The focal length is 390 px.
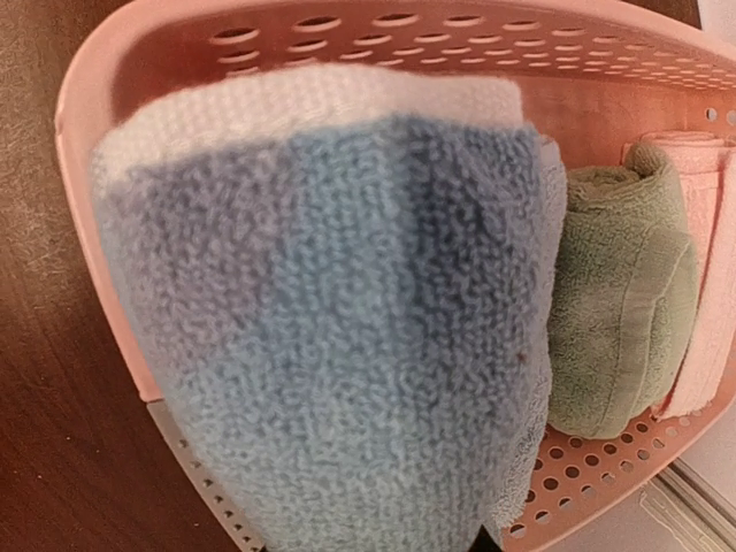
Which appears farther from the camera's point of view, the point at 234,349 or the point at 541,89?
the point at 541,89

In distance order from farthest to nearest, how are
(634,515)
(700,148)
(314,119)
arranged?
(634,515)
(700,148)
(314,119)

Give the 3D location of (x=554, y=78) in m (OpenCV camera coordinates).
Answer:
(0.073, -0.079, 0.132)

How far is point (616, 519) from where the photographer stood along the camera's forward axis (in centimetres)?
32.9

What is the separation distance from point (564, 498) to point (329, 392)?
16.9 cm

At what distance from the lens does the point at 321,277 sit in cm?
4.9

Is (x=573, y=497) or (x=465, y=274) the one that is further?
(x=573, y=497)

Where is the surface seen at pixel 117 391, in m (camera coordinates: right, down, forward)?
(-0.114, 0.053, 0.143)

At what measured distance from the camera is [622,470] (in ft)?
0.518

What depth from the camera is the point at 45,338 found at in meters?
0.125

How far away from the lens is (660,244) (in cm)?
11.6

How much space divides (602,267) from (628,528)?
0.408 metres

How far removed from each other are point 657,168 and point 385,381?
0.137 meters

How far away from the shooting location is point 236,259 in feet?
0.153

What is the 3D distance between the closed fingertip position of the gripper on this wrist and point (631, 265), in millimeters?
112

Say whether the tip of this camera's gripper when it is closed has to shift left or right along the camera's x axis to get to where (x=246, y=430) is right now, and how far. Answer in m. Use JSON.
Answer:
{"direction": "left", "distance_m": 0.020}

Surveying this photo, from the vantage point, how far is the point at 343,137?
0.046 meters

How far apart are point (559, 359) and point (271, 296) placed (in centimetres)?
13.5

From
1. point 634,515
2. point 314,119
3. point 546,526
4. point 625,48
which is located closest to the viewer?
point 314,119

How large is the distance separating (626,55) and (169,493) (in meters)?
0.281

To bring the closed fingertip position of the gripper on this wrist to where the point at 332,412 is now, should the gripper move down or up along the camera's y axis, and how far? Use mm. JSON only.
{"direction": "up", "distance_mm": 35}

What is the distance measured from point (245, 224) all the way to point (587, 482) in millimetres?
199

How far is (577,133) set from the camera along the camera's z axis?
15.0cm

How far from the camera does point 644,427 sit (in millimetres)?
173

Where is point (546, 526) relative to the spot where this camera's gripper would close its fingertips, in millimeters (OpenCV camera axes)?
(80, 64, 52)

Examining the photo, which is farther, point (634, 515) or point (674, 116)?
point (634, 515)

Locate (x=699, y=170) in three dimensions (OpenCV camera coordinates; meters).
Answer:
(0.141, -0.045, 0.124)
